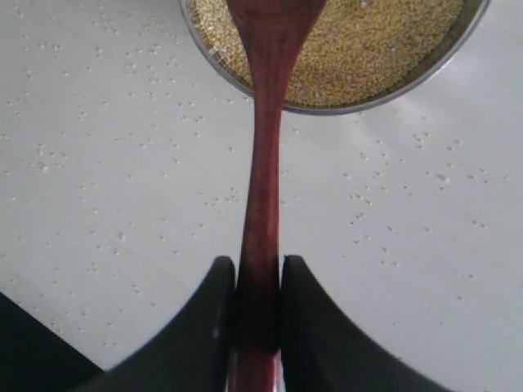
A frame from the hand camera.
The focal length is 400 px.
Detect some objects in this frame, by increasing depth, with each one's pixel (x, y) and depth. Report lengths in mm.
metal bowl: [472, 11]; 168 mm
yellow grain: [355, 51]; 193 mm

